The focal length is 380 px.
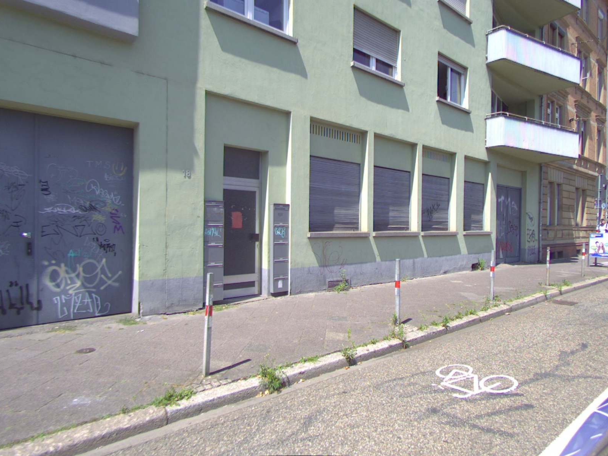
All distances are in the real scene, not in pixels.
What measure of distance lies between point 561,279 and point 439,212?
3605 mm

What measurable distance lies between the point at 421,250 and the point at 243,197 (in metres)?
5.50

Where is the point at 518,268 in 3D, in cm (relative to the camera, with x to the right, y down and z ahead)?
(720, 130, 1267)

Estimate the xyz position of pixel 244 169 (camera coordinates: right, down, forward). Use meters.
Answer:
(-1.12, -1.07, 7.16)

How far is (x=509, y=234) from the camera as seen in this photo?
14229 mm

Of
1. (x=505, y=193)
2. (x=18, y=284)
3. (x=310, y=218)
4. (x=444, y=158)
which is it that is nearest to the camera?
(x=18, y=284)

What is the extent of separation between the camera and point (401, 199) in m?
10.1

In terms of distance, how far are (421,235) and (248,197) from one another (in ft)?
17.3

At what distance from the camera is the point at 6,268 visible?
4859 mm

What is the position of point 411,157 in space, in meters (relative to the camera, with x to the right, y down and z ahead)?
(2.90, -1.84, 10.19)

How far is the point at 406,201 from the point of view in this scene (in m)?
10.2

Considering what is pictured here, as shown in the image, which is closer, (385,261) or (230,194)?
(230,194)

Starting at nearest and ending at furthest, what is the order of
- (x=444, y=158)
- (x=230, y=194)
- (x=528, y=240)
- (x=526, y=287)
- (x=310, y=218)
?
(x=230, y=194) < (x=310, y=218) < (x=526, y=287) < (x=444, y=158) < (x=528, y=240)

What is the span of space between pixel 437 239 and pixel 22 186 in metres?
9.52

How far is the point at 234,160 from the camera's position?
7.00m

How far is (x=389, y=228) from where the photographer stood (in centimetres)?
966

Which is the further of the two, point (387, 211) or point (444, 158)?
point (444, 158)

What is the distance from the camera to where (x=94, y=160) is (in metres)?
5.47

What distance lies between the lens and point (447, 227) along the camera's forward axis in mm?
11486

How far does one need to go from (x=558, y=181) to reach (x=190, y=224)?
17224mm

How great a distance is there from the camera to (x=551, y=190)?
17.0m

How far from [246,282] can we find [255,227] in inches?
40.6
